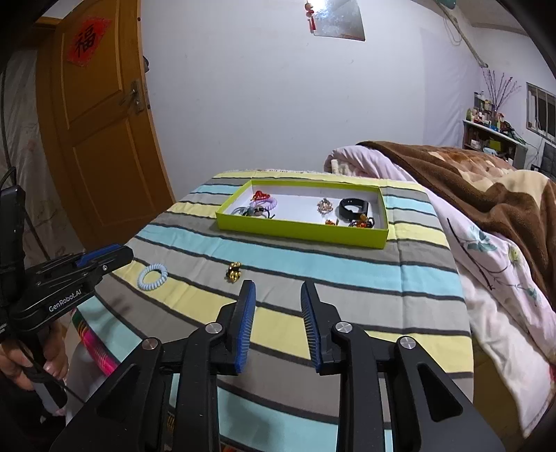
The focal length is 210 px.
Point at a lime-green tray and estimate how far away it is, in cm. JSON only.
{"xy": [365, 237], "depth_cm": 28.2}
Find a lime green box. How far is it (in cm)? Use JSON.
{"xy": [304, 214], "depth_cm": 38.1}
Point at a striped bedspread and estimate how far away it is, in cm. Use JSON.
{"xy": [404, 288], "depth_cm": 22.2}
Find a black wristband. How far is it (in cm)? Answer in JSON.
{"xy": [346, 214], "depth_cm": 34.5}
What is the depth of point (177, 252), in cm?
32.8
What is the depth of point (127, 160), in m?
0.922
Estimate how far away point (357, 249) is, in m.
0.291
